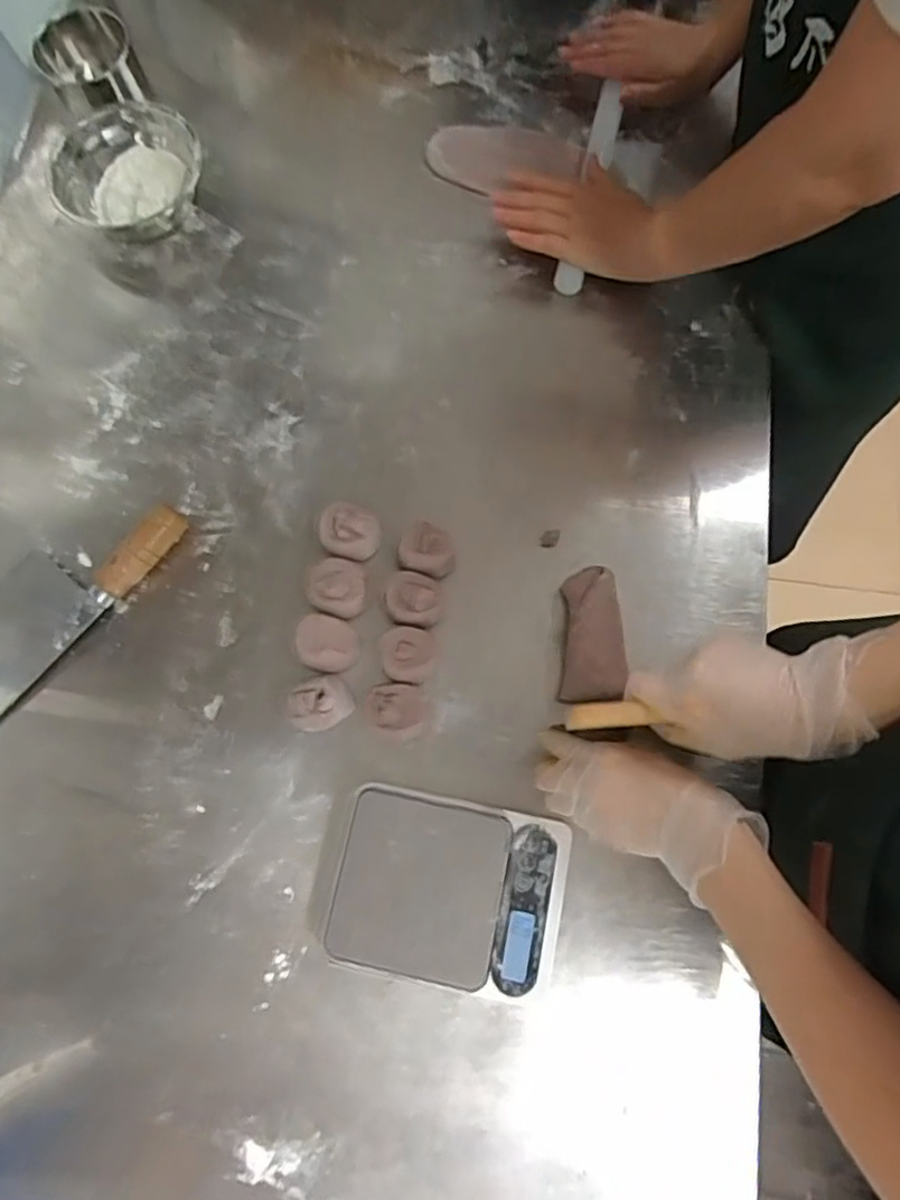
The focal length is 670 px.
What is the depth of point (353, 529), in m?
0.571
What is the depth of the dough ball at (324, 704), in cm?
54.5
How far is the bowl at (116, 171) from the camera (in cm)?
64.6
